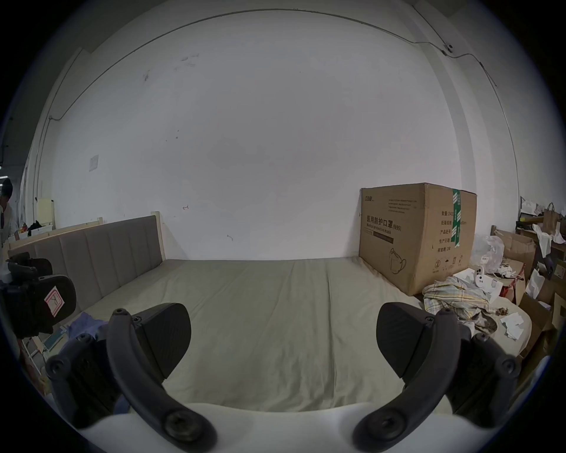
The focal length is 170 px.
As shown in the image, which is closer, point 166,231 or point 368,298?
point 368,298

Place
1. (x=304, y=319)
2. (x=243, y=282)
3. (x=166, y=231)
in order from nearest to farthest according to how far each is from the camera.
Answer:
(x=304, y=319), (x=243, y=282), (x=166, y=231)

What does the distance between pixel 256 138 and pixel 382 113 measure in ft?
3.342

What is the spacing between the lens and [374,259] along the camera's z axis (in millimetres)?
920

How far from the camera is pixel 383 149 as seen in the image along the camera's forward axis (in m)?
1.033

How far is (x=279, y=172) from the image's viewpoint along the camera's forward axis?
1056mm

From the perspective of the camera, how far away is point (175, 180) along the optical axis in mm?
1027

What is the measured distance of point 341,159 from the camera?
1051mm

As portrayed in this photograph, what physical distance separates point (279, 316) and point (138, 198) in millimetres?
1374

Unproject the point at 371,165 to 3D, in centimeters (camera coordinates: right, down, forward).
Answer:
(64.7, -45.0, 105.6)

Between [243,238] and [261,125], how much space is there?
0.778 metres

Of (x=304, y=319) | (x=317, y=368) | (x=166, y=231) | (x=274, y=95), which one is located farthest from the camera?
(x=166, y=231)

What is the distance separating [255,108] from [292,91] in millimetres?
300

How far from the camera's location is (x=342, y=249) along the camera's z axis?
1152mm

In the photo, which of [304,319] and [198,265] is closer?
[304,319]

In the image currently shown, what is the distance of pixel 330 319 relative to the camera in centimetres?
50.5

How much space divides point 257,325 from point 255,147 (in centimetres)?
101.3

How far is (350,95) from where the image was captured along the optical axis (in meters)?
0.953

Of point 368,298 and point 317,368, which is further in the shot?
point 368,298

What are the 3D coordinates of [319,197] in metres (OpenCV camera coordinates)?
(0.246, -0.197, 1.092)

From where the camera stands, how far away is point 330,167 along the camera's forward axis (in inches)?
41.73

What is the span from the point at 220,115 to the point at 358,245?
137.6cm

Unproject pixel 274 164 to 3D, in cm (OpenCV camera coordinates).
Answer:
(-5.4, -40.6, 104.7)
